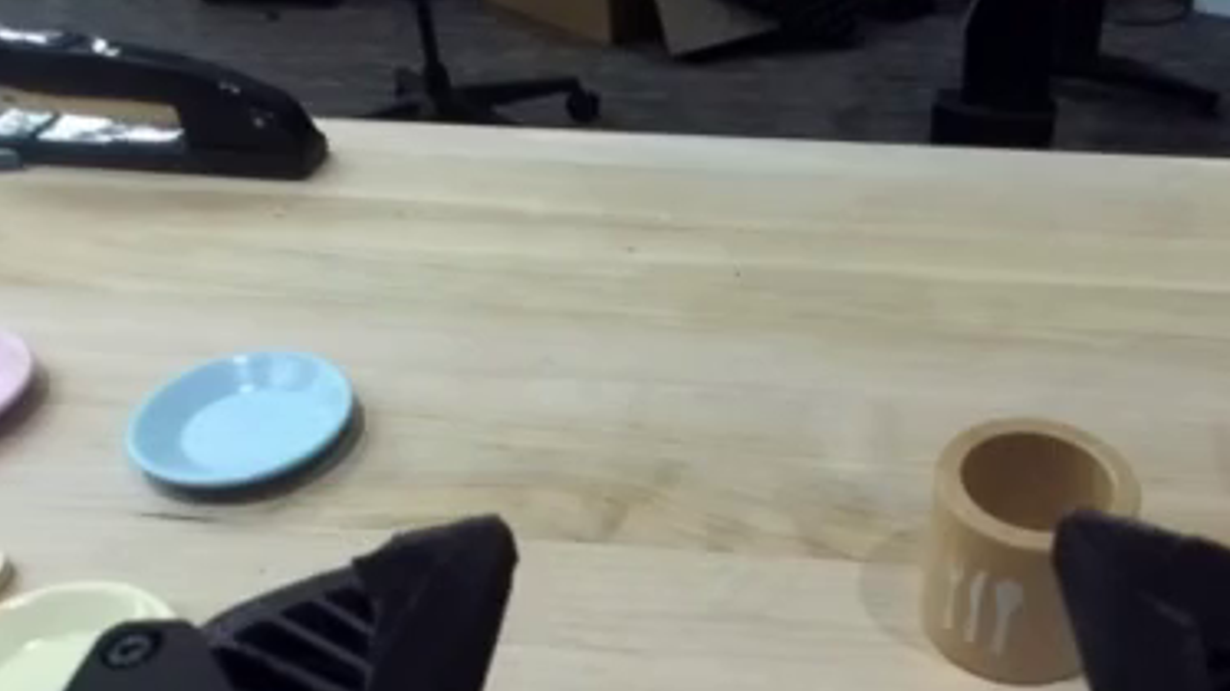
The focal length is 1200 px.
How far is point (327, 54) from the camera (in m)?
3.052
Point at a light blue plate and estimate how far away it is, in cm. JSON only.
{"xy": [238, 419], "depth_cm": 45.1}
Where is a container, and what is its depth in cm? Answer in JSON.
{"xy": [1027, 551], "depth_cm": 32.8}
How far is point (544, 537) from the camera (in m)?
0.409
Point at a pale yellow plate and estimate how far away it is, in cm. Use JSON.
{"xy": [11, 689], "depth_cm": 35.2}
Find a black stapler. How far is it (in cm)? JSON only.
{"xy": [139, 97], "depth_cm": 59.6}
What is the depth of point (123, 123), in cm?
61.8
